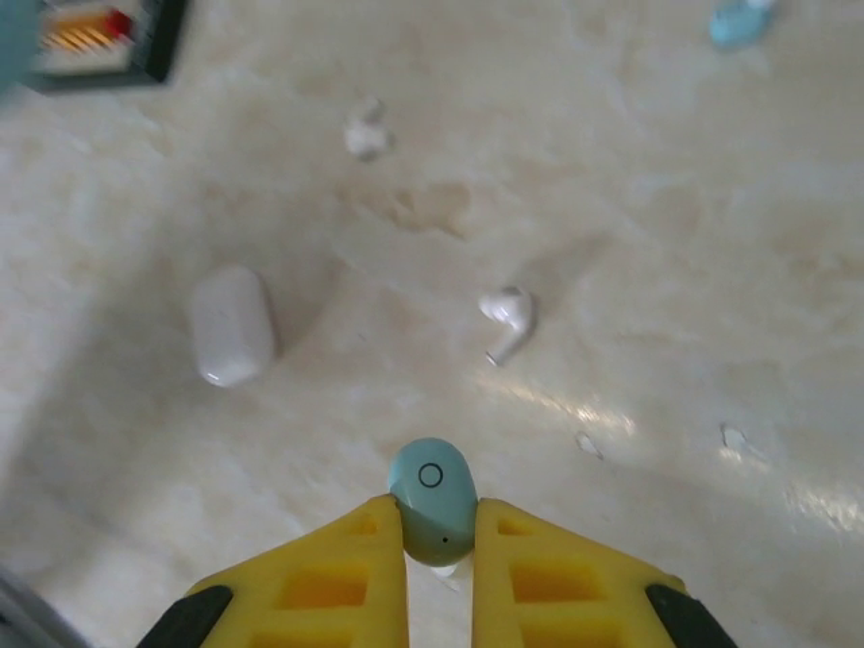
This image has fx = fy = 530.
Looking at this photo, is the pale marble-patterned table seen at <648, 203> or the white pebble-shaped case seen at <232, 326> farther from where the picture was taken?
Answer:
The white pebble-shaped case.
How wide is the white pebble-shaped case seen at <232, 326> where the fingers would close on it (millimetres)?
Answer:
43 mm.
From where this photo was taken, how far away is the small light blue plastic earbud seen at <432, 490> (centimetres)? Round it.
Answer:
9 cm.
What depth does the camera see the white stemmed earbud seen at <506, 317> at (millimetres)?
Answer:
221 mm.
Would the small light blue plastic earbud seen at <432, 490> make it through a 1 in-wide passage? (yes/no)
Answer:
Yes.
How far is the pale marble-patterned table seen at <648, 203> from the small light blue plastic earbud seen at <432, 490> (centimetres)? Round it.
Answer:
17 cm.
